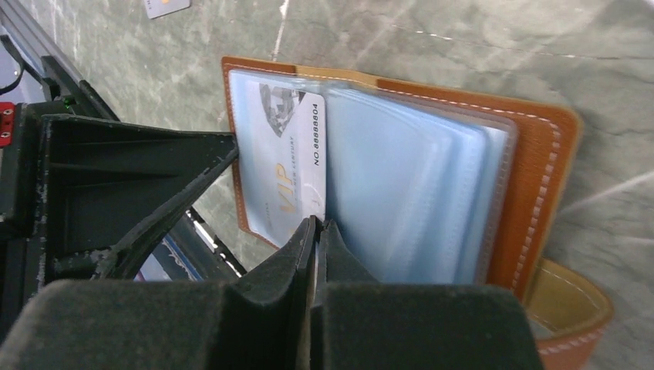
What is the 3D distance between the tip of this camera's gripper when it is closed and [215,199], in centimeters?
11.4

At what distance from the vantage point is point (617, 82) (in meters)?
0.078

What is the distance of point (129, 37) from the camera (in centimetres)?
23.9

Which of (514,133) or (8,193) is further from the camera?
(8,193)

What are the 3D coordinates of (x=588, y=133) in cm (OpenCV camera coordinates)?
(6.6, -1.3, 8.5)

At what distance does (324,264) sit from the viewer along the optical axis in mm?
91

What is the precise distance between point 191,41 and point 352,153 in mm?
128

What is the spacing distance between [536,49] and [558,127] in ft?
0.070

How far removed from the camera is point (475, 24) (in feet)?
0.308

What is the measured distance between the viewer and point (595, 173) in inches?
3.41

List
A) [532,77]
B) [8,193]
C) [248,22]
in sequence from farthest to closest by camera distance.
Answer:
[248,22] → [8,193] → [532,77]

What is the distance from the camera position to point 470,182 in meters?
0.097

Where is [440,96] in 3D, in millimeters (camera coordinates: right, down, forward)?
(33, -27, 103)

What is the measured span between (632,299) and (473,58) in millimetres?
80

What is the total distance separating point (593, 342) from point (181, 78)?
23.2 cm

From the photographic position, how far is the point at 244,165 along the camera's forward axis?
18.1cm

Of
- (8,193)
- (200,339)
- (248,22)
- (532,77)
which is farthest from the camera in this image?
(248,22)

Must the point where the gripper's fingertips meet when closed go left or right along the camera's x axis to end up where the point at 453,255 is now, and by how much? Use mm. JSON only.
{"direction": "right", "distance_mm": 45}

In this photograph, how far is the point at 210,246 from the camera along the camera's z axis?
0.854ft

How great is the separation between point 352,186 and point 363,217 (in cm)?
1.3

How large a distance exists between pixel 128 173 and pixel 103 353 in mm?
139

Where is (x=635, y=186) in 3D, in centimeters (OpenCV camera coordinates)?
(7.5, 0.1, 8.2)

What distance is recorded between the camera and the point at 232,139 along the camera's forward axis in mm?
179

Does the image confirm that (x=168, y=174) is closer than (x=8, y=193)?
No

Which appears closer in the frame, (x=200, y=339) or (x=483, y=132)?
(x=200, y=339)

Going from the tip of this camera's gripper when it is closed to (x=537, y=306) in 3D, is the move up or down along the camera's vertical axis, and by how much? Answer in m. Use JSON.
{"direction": "down", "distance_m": 0.020}

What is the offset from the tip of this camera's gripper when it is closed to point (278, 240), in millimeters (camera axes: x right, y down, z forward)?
(-25, 13, 36)
